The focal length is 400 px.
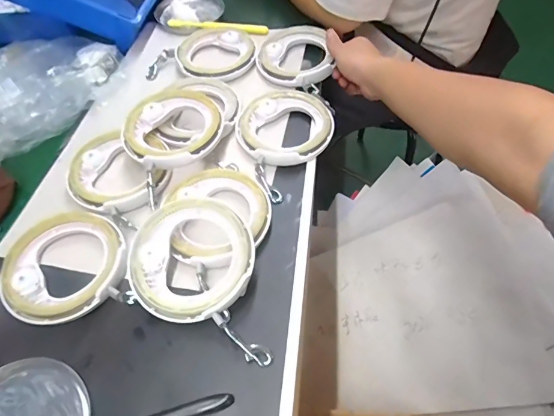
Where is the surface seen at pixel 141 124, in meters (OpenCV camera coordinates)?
(-0.183, -0.112, 0.537)

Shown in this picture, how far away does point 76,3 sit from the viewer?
0.661 metres

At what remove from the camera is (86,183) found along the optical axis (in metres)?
0.510

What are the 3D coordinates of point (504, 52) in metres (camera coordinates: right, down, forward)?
(0.475, -0.326, 0.832)

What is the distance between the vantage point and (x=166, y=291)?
413 mm

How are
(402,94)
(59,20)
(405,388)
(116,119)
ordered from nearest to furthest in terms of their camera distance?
(402,94) < (116,119) < (59,20) < (405,388)

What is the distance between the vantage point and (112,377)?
0.392 metres

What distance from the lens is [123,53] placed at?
686 millimetres

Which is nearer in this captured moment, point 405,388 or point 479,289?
point 479,289

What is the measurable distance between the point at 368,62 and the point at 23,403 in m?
0.540

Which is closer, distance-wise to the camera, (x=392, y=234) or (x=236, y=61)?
(x=236, y=61)

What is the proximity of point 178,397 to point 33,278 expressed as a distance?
21.1 centimetres

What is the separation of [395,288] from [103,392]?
61.5 centimetres

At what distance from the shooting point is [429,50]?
0.781 m

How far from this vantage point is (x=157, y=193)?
0.506m

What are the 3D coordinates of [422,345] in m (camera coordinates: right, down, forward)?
(0.290, 0.275, 0.797)

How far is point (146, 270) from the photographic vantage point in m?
0.420

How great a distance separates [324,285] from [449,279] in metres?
0.290

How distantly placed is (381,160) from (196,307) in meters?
1.243

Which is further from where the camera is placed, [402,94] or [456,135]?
[402,94]

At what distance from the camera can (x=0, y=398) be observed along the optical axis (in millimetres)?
385

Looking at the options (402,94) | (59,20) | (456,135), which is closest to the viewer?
(456,135)

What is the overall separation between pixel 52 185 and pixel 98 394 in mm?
295
